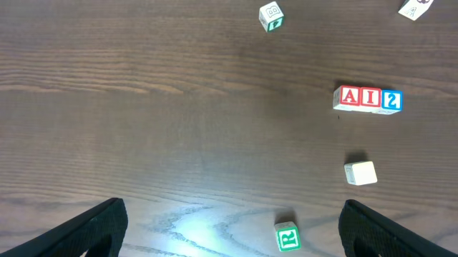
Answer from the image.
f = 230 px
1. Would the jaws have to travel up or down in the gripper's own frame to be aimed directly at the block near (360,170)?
down
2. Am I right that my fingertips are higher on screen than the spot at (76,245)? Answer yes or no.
yes
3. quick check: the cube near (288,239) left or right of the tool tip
right
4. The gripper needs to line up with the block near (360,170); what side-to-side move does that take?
18.4 centimeters to the right
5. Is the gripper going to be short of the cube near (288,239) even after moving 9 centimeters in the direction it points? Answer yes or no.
yes
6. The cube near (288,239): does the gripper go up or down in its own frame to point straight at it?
down
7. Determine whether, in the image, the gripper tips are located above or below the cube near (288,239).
above
